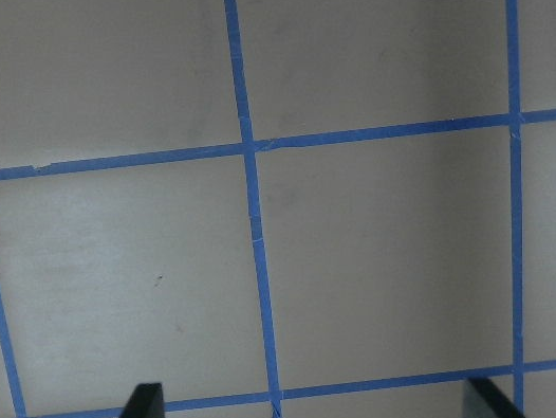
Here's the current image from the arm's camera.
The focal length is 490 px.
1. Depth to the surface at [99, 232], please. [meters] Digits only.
0.448
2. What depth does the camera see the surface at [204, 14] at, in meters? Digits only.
0.421
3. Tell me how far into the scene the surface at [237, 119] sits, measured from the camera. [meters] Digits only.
0.436
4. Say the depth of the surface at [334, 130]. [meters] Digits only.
0.441
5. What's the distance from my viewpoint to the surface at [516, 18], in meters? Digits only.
0.430
